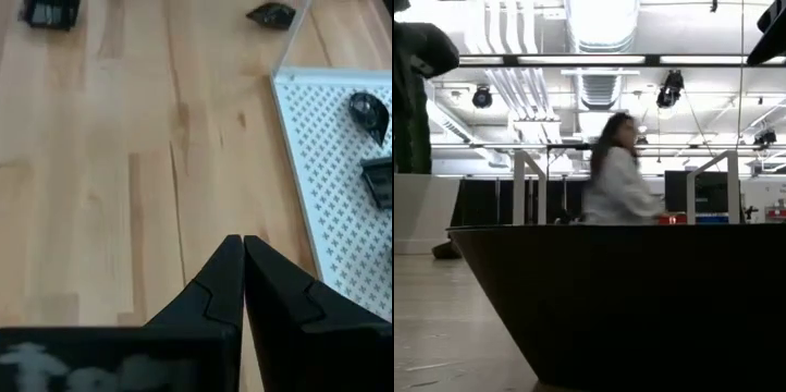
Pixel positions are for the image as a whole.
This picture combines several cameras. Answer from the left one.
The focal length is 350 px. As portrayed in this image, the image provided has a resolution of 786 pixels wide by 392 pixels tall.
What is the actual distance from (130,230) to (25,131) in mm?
147

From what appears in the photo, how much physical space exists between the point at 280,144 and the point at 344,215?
10.4 cm

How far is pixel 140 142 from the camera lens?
370 millimetres

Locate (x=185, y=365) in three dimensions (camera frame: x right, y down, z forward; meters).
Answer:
(-0.001, 0.017, 0.037)

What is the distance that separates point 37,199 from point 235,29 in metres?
0.33

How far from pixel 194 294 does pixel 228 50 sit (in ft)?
1.42

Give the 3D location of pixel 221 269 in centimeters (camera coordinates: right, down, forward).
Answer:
(0.6, 1.7, 8.0)

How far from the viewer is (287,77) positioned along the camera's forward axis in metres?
0.44

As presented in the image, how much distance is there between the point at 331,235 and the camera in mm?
349

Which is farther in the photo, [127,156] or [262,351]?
[127,156]

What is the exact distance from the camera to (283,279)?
0.244ft

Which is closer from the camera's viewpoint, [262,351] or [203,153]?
[262,351]

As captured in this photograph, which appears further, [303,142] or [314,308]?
[303,142]

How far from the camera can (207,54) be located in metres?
0.44

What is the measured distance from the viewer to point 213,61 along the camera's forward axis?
43.6cm

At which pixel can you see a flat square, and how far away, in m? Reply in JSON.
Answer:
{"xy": [388, 180], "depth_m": 0.381}

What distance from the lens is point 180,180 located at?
14.04 inches

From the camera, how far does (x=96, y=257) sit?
313 mm
